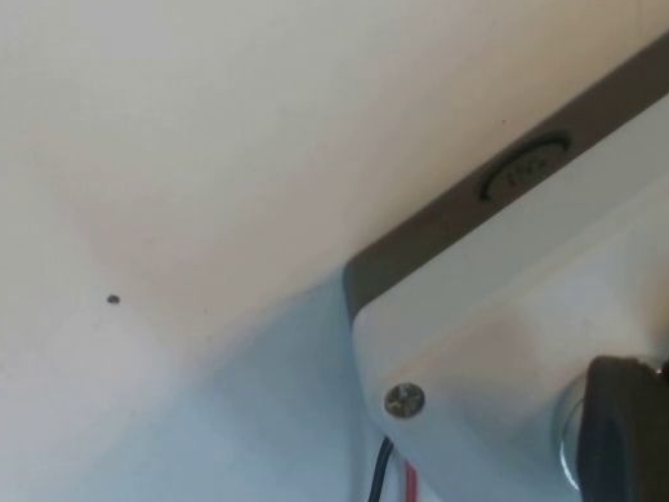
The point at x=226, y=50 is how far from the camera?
19.3 centimetres
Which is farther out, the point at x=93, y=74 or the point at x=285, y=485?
The point at x=285, y=485
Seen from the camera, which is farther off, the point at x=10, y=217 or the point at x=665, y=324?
The point at x=10, y=217
